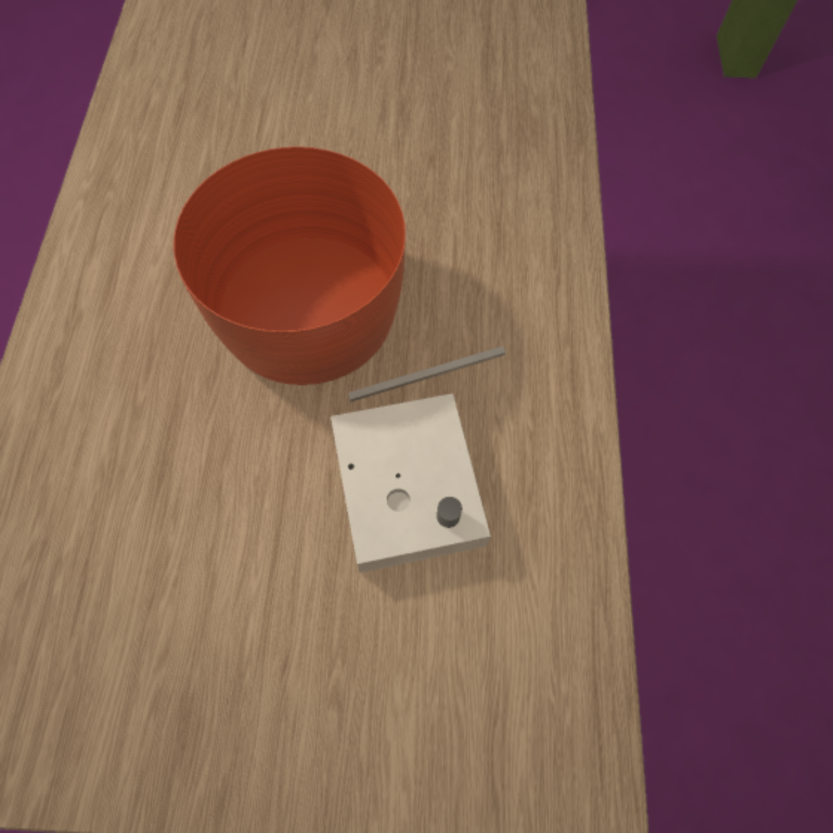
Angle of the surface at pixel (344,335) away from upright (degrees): 2°
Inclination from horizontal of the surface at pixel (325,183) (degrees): 86°
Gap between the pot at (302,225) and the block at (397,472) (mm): 57 mm
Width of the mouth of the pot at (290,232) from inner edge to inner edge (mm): 248 mm
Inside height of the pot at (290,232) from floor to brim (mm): 144 mm
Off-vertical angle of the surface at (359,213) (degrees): 6°
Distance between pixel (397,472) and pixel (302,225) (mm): 375 mm
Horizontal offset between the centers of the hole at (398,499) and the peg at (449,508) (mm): 56 mm
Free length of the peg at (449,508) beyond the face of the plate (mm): 28 mm
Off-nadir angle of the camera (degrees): 25°
